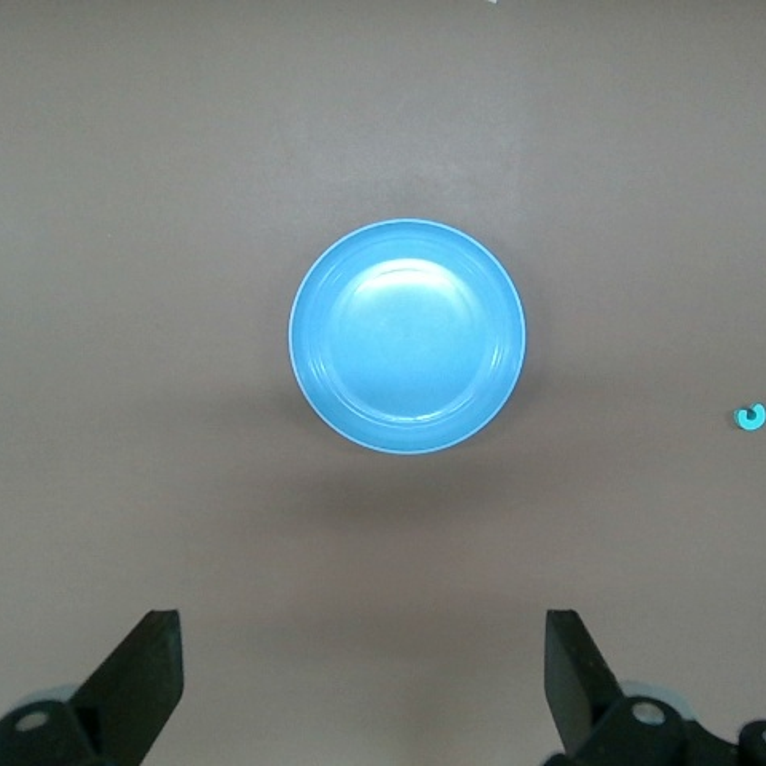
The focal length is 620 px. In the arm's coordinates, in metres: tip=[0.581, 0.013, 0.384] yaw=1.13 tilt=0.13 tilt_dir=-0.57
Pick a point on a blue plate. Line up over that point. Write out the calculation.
Blue plate: at (407, 334)
Going straight down, the gripper lands at: (399, 366)
Offset right in the picture ≈ 0.007 m
Offset up in the picture ≈ 0.029 m
Picture right, in the arm's axes = (cos(yaw), sin(yaw)) = (cos(1.13), sin(1.13)) = (0.427, 0.904)
Picture up, in the arm's axes = (-sin(yaw), cos(yaw)) = (-0.904, 0.427)
Move = offset right × picture right + offset up × picture up = 0.007 × (0.427, 0.904) + 0.029 × (-0.904, 0.427) = (-0.023, 0.019) m
Target = tip + move = (0.581, 0.013) + (-0.023, 0.019) = (0.558, 0.032) m
Distance to move = √((-0.023)² + 0.019²) = 0.030 m
Already lined up (within 0.02 m)? 0.030 ≥ 0.02, so no
